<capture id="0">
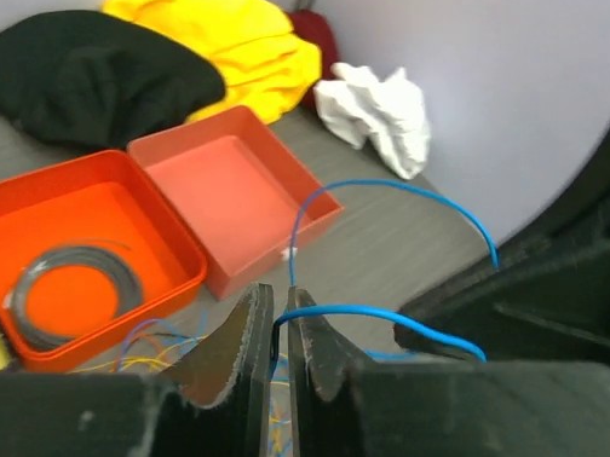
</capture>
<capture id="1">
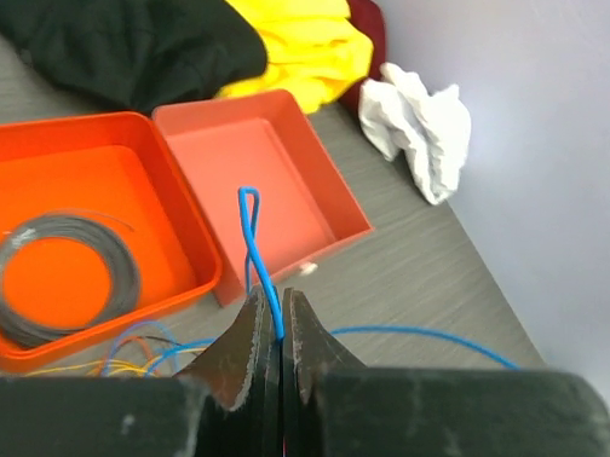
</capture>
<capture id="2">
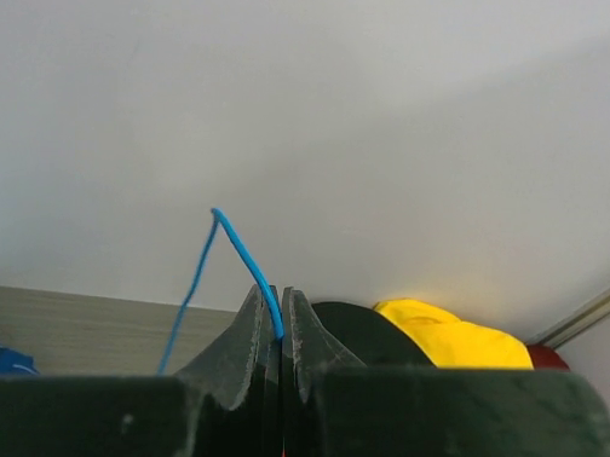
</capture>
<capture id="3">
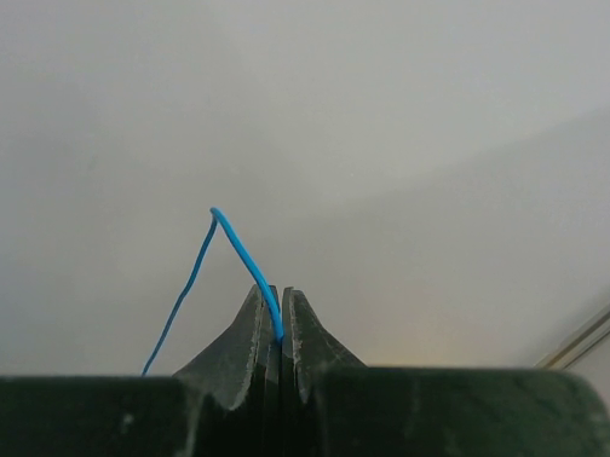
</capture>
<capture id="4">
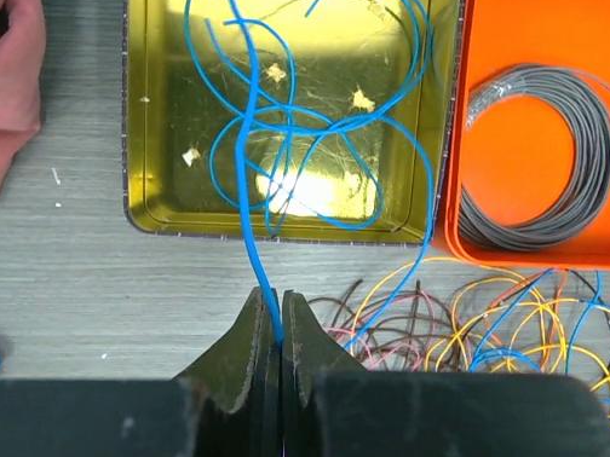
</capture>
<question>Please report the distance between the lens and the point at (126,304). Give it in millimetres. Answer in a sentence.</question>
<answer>It's 301 millimeters away.</answer>
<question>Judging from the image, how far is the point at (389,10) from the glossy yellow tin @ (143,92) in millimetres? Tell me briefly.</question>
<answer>Roughly 155 millimeters in a straight line.</answer>
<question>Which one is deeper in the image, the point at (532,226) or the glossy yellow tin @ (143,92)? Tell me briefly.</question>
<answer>The point at (532,226), by depth.</answer>
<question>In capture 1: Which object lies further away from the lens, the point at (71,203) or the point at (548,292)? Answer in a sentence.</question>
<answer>The point at (548,292) is deeper.</answer>
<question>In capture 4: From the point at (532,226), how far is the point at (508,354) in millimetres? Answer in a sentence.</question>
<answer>The distance is about 90 millimeters.</answer>
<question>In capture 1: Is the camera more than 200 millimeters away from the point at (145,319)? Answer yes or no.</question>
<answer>yes</answer>
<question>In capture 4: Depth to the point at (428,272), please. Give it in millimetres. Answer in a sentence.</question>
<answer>It's roughly 323 millimeters from the lens.</answer>
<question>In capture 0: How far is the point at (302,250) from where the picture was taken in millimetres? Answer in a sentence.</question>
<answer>That's 609 millimeters.</answer>
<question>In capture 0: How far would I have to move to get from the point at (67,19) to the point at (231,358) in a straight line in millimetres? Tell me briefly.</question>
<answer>About 635 millimeters, straight-line.</answer>
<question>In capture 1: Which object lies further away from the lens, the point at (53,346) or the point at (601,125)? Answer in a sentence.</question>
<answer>The point at (601,125) sits farther back.</answer>
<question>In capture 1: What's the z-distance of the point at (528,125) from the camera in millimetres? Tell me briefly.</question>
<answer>684 millimeters from the camera.</answer>
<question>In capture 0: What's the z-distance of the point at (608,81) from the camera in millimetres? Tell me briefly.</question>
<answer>612 millimeters.</answer>
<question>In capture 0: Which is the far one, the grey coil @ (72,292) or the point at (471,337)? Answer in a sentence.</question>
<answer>The farther one is the grey coil @ (72,292).</answer>
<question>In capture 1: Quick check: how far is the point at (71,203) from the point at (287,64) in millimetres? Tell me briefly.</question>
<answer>Roughly 336 millimeters in a straight line.</answer>
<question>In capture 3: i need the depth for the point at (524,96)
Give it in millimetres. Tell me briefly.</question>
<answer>Maybe 487 millimeters.</answer>
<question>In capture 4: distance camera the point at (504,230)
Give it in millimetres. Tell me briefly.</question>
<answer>About 311 millimeters.</answer>
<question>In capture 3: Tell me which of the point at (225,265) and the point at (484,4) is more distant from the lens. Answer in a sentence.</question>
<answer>The farther one is the point at (225,265).</answer>
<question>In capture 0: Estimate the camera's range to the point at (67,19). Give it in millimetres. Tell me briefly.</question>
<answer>Estimated at 579 millimeters.</answer>
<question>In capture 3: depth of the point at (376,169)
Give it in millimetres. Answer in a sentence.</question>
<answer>The depth is 509 millimeters.</answer>
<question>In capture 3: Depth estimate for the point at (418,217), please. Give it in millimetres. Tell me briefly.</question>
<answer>Roughly 568 millimeters from the viewpoint.</answer>
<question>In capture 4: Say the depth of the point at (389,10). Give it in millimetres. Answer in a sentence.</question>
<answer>It's roughly 292 millimeters from the lens.</answer>
